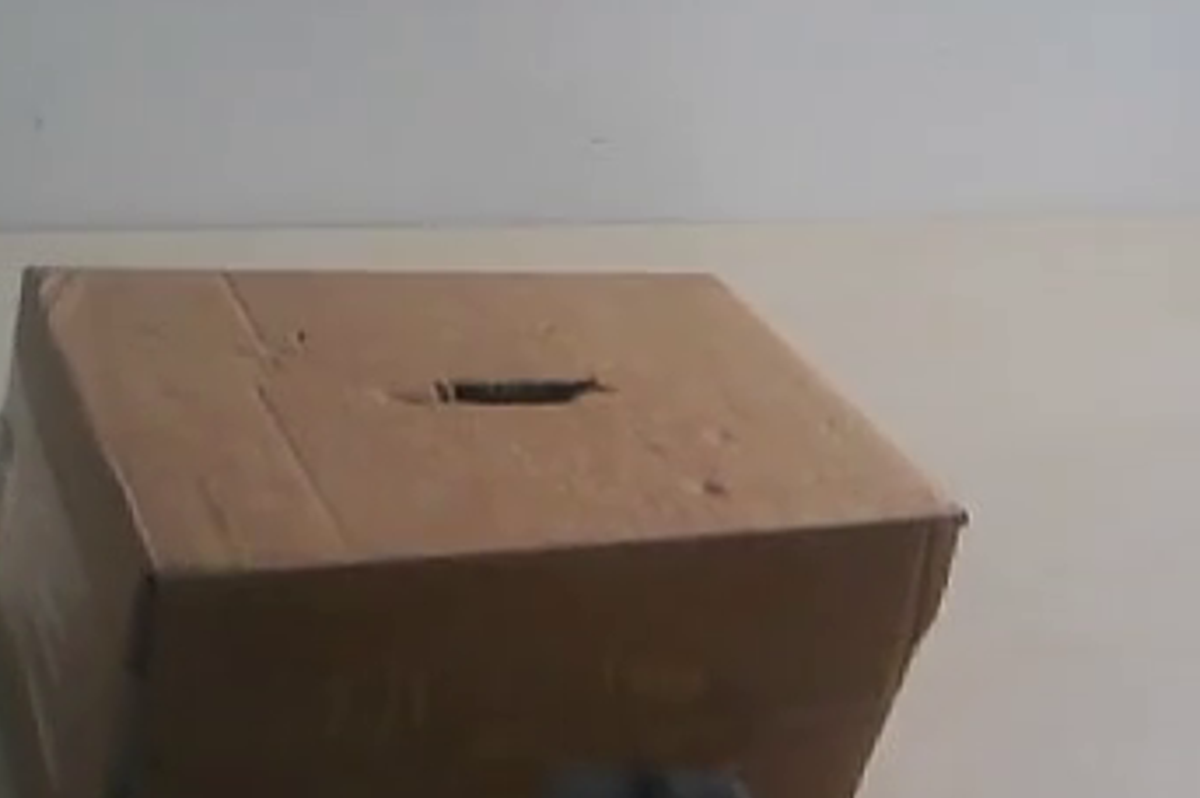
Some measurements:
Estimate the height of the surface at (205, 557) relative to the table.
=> approx. 10.6 centimeters
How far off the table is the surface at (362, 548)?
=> approx. 10.5 centimeters
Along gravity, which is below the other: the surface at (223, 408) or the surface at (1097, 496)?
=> the surface at (1097, 496)
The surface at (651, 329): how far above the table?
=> approx. 10.3 centimeters
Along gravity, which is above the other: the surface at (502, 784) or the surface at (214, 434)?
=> the surface at (214, 434)
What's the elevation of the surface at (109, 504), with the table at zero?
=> approx. 10.1 centimeters
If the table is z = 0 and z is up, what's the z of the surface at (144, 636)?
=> approx. 9.2 centimeters
